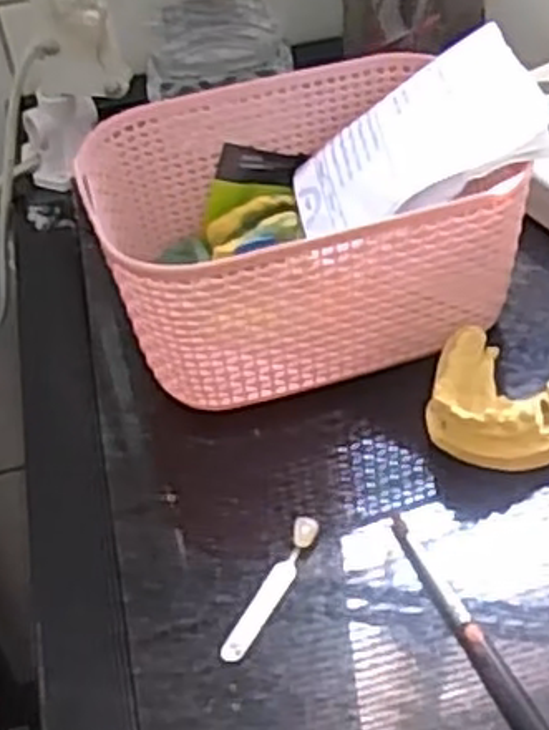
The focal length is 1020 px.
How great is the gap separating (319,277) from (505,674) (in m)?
0.15

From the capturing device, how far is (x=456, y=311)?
1.331ft

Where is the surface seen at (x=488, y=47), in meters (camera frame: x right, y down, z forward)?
(0.090, -0.133, 0.418)

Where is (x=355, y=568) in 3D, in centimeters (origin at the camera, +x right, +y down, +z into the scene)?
(2.8, 7.0, 36.1)

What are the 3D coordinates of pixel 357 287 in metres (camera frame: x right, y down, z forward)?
(0.031, -0.029, 0.380)

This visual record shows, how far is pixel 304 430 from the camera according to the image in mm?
418

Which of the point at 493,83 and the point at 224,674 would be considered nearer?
the point at 224,674

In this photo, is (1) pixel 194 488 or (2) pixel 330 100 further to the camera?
(2) pixel 330 100

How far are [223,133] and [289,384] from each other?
0.12 meters

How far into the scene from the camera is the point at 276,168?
18.42 inches

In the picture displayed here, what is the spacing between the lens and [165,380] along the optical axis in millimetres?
413

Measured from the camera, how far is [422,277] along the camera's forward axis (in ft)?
1.26

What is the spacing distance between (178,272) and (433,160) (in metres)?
0.11

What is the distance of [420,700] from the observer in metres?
0.32

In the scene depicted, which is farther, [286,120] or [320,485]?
[286,120]

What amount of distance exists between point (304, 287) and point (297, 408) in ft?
0.23

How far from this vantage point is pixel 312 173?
0.45m

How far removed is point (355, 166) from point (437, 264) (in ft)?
0.22

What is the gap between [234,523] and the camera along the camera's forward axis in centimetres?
38.1

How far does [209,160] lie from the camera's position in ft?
1.50

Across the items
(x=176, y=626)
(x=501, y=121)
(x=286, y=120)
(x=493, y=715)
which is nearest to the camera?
(x=493, y=715)

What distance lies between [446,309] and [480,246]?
0.104 ft

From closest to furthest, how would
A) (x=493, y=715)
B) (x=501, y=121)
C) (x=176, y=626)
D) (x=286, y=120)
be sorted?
(x=493, y=715)
(x=176, y=626)
(x=501, y=121)
(x=286, y=120)
